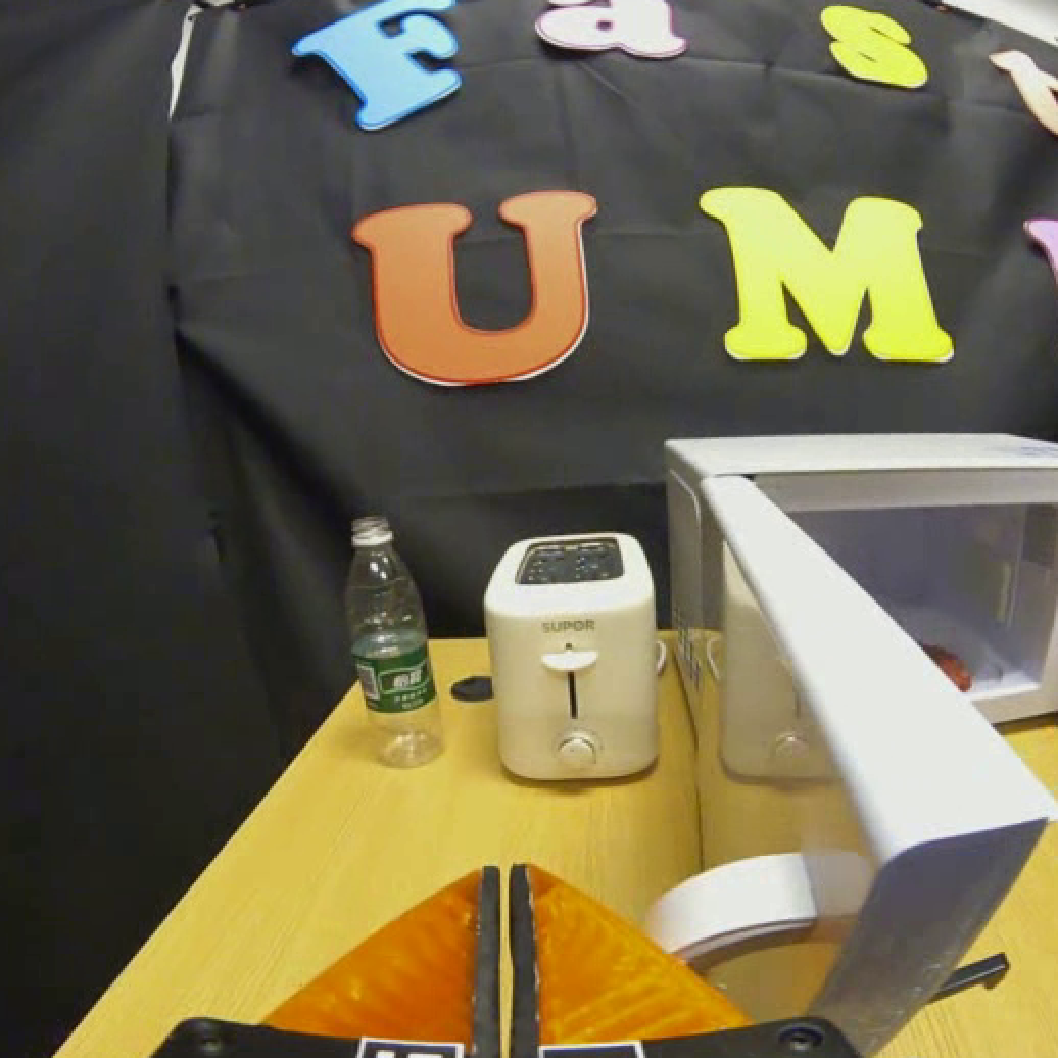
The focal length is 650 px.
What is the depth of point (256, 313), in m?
0.76
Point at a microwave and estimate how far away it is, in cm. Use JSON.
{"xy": [916, 574], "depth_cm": 63.1}
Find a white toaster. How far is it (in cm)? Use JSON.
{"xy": [572, 595], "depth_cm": 47.1}
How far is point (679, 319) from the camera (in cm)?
80.5
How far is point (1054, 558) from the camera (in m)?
0.41
